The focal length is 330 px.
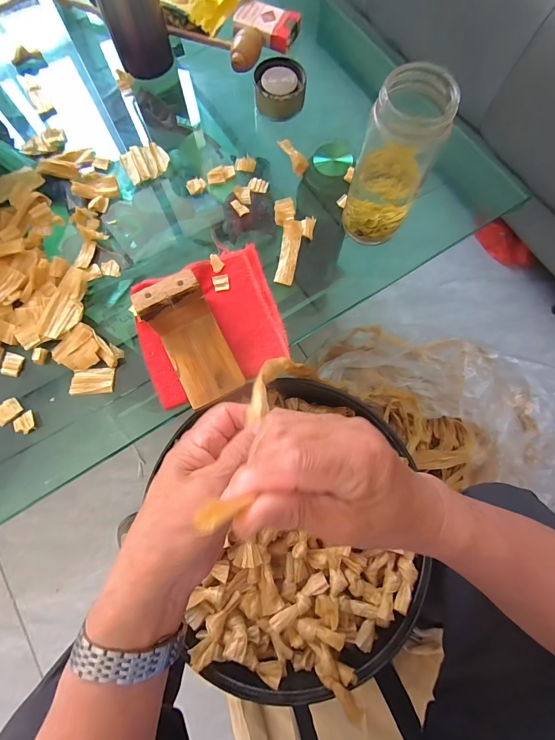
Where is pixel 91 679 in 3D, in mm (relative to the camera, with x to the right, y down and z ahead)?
(-104, 173, 184)

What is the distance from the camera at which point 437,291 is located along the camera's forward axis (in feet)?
2.796

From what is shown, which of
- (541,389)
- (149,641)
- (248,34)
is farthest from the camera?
(541,389)

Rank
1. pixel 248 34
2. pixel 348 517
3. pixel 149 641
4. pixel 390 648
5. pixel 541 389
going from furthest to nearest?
pixel 541 389, pixel 248 34, pixel 390 648, pixel 149 641, pixel 348 517

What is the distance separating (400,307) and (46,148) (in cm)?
75.8

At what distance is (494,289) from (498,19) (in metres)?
0.511

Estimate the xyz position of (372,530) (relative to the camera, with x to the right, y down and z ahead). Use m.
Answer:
(0.051, 0.086, 0.177)

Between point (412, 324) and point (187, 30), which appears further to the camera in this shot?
point (412, 324)

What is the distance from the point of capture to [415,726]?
0.368 metres

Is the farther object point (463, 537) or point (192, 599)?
point (192, 599)

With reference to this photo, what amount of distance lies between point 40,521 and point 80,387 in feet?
1.927

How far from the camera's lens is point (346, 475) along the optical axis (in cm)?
16.5

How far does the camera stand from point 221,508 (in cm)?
15.2

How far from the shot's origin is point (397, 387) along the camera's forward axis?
29.27 inches

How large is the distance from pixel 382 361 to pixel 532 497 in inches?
16.99

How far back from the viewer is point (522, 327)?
32.57 inches

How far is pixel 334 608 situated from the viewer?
34.9 centimetres

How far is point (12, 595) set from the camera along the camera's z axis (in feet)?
2.234

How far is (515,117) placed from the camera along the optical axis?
0.621 m

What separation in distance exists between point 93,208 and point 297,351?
1.673 feet

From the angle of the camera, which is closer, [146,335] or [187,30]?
[146,335]

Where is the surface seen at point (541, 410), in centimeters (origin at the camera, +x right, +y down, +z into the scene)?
(58.2, 8.9, 73.0)

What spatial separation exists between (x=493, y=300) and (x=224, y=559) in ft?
2.816
